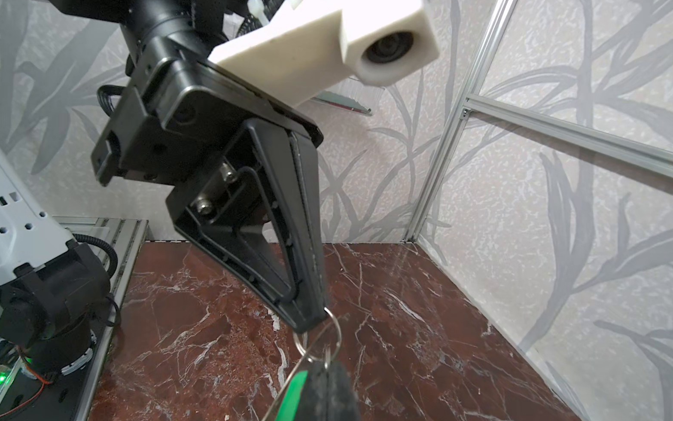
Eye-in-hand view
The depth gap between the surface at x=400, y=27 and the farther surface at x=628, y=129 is 0.403 m.
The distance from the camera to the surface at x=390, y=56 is 0.116 m.
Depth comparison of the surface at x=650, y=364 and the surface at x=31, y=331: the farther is the surface at x=650, y=364.
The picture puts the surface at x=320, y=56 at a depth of 0.121 m.
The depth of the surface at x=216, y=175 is 0.123 m.
